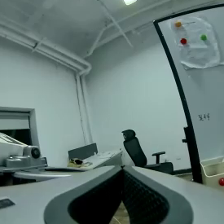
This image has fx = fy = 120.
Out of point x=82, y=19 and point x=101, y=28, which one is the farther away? Point x=101, y=28
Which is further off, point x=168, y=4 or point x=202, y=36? Point x=168, y=4
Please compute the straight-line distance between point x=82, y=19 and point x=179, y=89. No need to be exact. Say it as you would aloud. Two hundred seventy-eight centimetres
